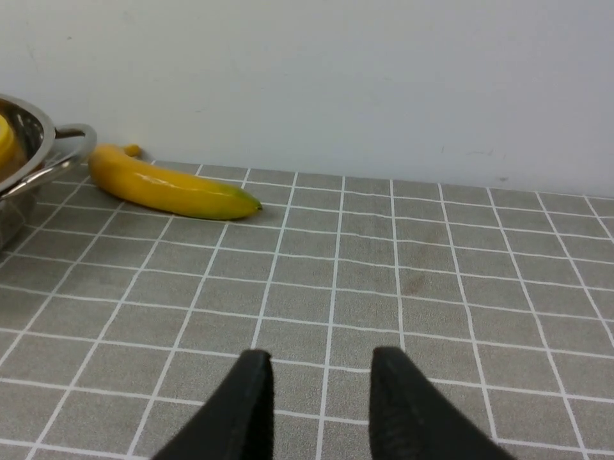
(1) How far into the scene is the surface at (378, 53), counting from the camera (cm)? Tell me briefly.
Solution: In camera coordinates, the surface at (378, 53) has a depth of 49.1 centimetres.
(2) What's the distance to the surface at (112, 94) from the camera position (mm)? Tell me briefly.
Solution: The distance between the lens and the surface at (112, 94) is 526 millimetres.
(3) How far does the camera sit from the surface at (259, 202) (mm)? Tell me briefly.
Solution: The camera sees the surface at (259, 202) at a depth of 464 millimetres.
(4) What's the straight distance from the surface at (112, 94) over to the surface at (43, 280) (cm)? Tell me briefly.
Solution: The straight-line distance between the surface at (112, 94) and the surface at (43, 280) is 21.4 centimetres.
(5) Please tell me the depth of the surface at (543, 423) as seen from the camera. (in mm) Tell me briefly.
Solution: The z-distance from the camera to the surface at (543, 423) is 305 millimetres.
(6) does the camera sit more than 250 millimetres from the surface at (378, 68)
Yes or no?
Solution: yes
